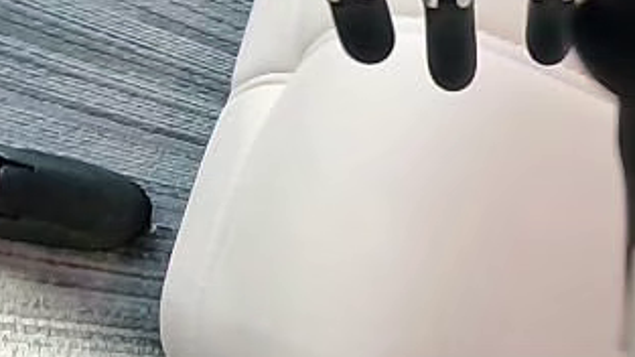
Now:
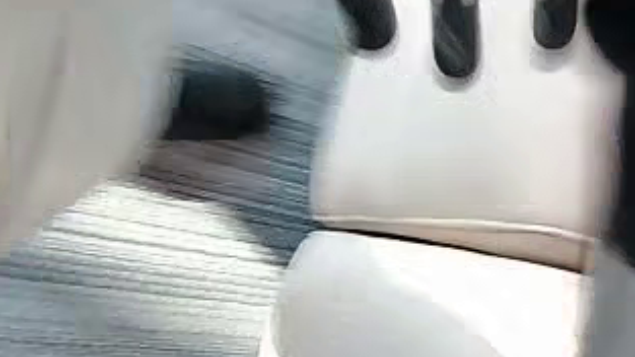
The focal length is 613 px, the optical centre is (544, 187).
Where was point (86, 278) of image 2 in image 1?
out of view
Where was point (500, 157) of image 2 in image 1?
[273, 339]
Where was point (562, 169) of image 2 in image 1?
out of view
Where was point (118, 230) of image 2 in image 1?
out of view
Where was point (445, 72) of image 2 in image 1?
moved
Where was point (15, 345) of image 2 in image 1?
out of view
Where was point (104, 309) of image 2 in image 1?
out of view
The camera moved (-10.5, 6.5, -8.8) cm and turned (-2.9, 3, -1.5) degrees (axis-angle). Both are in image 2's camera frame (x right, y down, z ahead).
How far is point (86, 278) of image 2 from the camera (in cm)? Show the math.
Match in image 1: out of view, so can't triangulate
Estimated depth ≈ 48.8 cm
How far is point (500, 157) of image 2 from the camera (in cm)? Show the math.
Match in image 1: (273, 339)
Lens distortion: small
Without the rotation = (273, 339) rotated by (2.9, -3, 1.5) degrees = (233, 302)
Parallax in x = 233 - 500 = -267 px
Pixels from centre = 233 - 544 = -311 px
Depth = (focal length * move right - pixels from centre * move ahead) / parallax = (613 * (-10.5) - (-311) * (-8.8)) / (-267) = (-6436.5 - 2736.8) / (-267) = -9173.3 / (-267) = 34.4 cm
